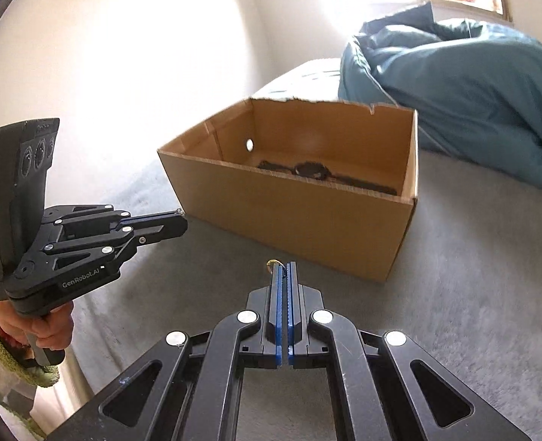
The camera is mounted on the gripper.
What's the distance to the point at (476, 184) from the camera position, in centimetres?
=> Around 26.9 centimetres.
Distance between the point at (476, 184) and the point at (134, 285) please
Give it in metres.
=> Estimated: 0.540 metres.
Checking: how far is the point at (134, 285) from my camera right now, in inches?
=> It's roughly 10.1 inches from the lens.
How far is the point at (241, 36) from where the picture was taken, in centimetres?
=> I'd say 138.1 centimetres.
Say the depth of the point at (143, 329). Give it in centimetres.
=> I'd say 21.2 centimetres.
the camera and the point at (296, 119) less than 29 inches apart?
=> yes
